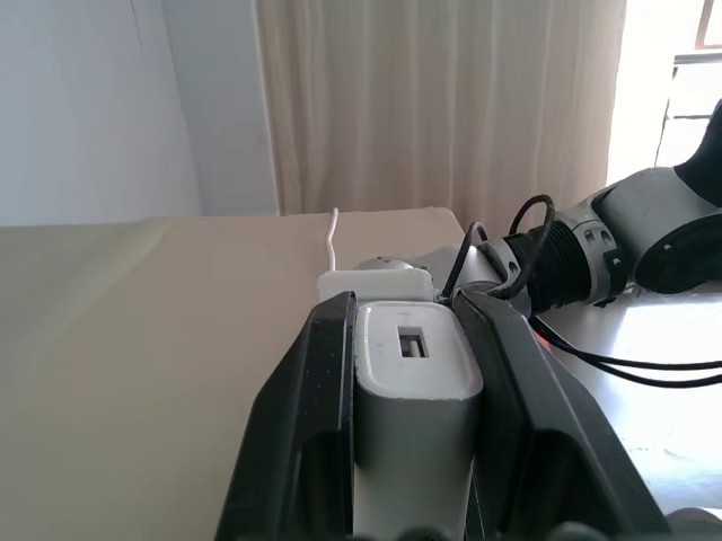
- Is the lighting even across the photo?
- No, the right side by the window is much brighter, with washed-out areas.
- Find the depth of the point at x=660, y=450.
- 1063 millimeters
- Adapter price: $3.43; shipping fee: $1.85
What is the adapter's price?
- The adapter's price is $3.43.
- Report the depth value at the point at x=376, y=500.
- 77 millimeters
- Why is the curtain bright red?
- It isn't red; it's beige.
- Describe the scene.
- Black gripper fingers hold a white and grey block with a small rectangular port, above a beige surface. Another white object with a white cord sits just behind it, and a grey and black robot arm with black cables reaches in from the right. A pale wall, a long curtain and a bright window fill the background.
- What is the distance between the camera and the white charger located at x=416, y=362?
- 76 millimeters
